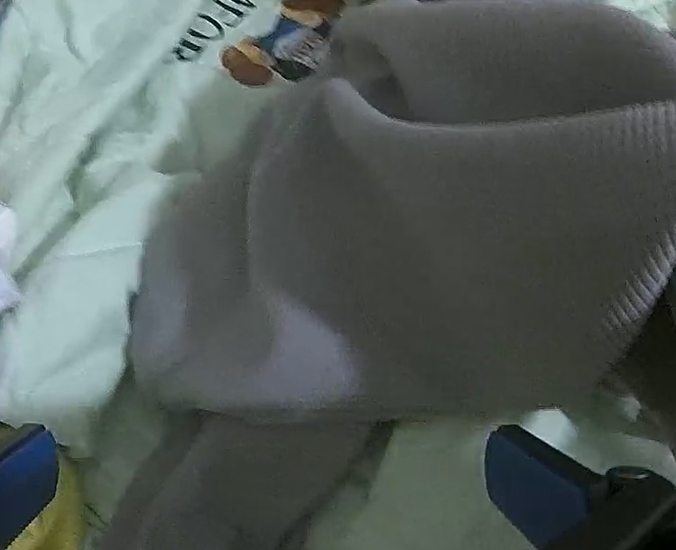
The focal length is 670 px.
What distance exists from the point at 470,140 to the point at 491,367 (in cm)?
7.0

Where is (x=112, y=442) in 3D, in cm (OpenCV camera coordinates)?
(-9.7, 7.3, 27.4)

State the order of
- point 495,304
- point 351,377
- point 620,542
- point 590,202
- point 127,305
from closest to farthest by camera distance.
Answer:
1. point 620,542
2. point 590,202
3. point 495,304
4. point 351,377
5. point 127,305

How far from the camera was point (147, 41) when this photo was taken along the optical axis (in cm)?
37.0

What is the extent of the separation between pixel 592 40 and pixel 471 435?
142mm

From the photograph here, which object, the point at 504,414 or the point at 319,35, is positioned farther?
the point at 319,35

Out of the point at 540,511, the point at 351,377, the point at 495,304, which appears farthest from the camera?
the point at 351,377

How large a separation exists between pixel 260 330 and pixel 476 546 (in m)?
0.113

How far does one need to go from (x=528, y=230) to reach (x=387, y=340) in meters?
0.074

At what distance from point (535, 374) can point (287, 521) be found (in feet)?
0.399

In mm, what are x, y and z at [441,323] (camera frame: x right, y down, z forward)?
(33, 15, 210)

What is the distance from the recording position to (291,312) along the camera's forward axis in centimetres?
24.1

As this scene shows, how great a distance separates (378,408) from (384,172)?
8.4 centimetres

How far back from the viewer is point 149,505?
25.8 centimetres

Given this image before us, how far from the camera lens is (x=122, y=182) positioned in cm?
30.8

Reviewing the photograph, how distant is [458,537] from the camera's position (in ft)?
0.754

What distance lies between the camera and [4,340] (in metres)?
0.252

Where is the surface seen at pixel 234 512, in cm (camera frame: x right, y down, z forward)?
(-4.0, 9.5, 25.4)

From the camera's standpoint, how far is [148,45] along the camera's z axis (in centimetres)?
36.8

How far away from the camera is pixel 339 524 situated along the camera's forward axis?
0.250 meters

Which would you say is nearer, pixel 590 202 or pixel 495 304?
pixel 590 202

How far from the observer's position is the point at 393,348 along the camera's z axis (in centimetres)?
22.8

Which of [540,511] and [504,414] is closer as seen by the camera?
[540,511]
